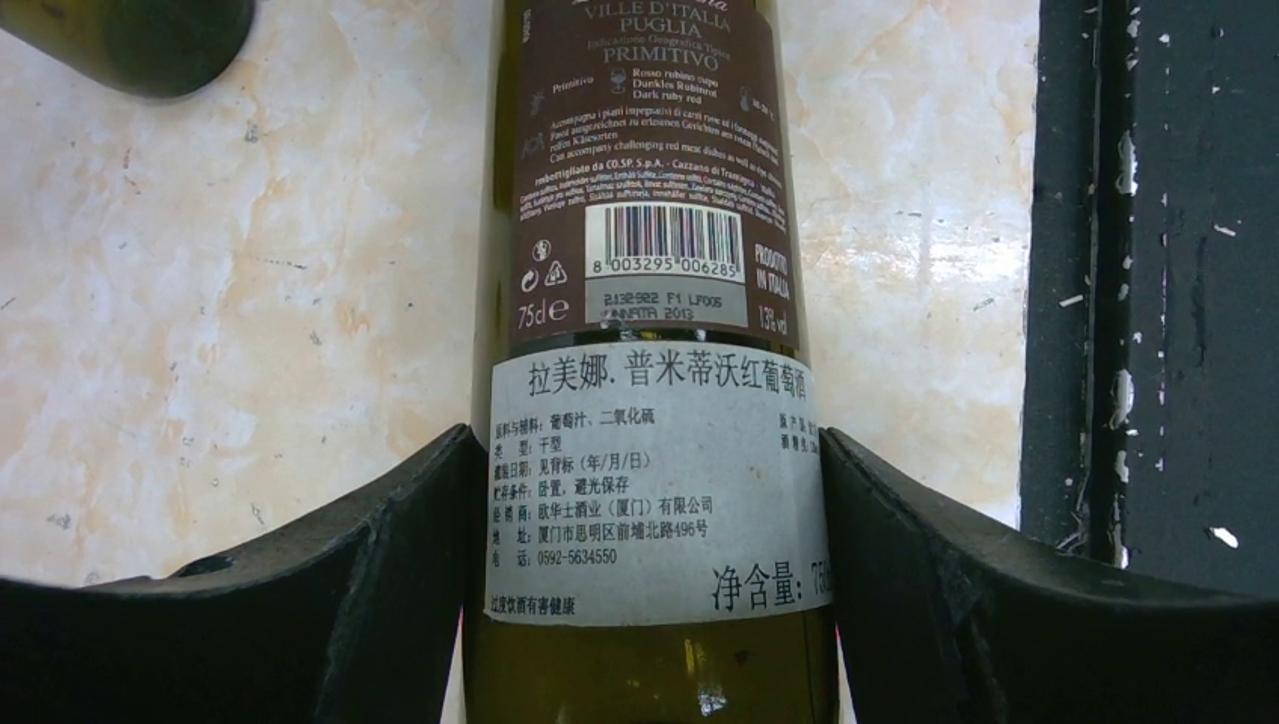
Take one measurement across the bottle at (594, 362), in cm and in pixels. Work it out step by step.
True size ≈ 6.4 cm
Edges: (477, 362), (804, 362)
Size in the image = 804 - 477 = 327 px
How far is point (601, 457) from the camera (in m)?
0.11
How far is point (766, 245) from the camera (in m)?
0.13
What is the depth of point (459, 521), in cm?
12.2
